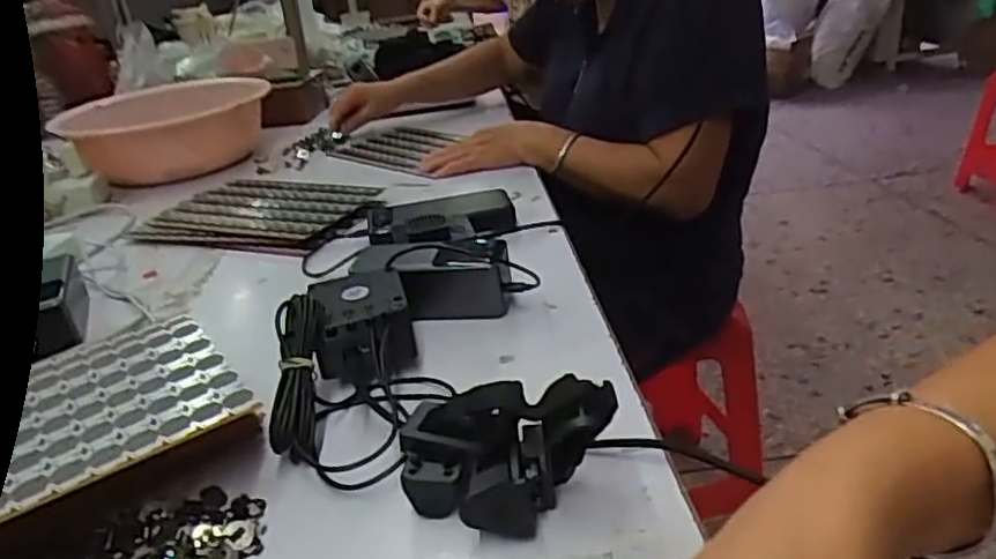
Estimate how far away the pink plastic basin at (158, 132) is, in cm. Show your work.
Edges: (46, 131), (271, 85)
Actual span ≈ 38.0 cm
Apparent span = √((271 - 46)² + (131 - 85)²) = 230 px
Focal length ≈ 720 px
Depth = focal length × actual span / apparent span = 720 × 38.0 / 230 = 119.0 cm
